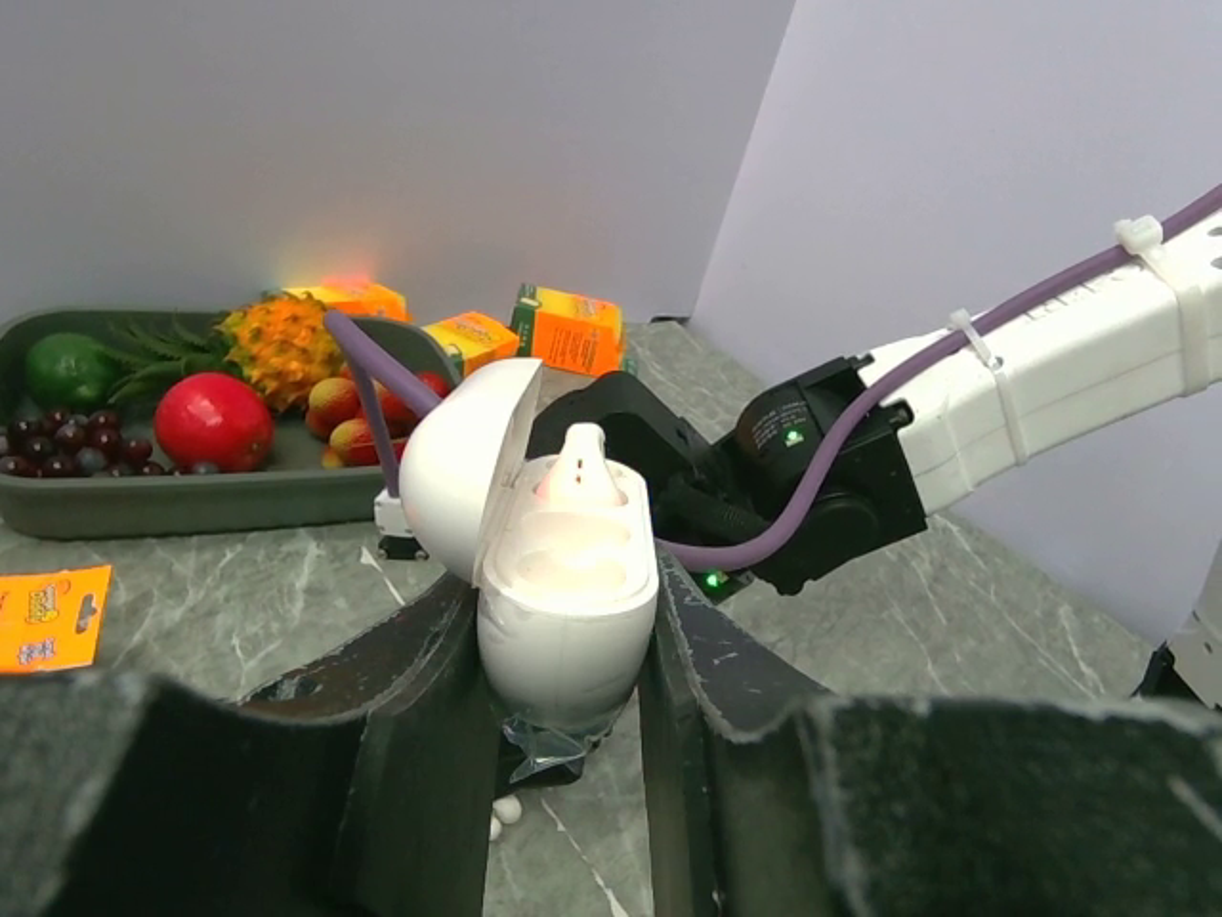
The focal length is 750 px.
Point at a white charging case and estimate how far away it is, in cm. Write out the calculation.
Position in the image: (562, 572)
Edge pixels: (464, 381), (626, 698)
Size in pixels = sqrt((626 - 464)^2 + (698 - 381)^2) = 356 px
True size: about 5.2 cm
Distance = focal length * true size / size in pixels = 750 * 5.2 / 356 = 11.0 cm
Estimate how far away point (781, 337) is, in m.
1.015
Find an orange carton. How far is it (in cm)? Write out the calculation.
Position in the image: (566, 329)
Edge pixels: (511, 319), (625, 344)
Size in pixels = sqrt((625 - 511)^2 + (344 - 319)^2) = 117 px
True size: about 13.3 cm
Distance = focal length * true size / size in pixels = 750 * 13.3 / 117 = 85.3 cm
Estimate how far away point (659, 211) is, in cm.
98.5
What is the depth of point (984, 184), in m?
0.778
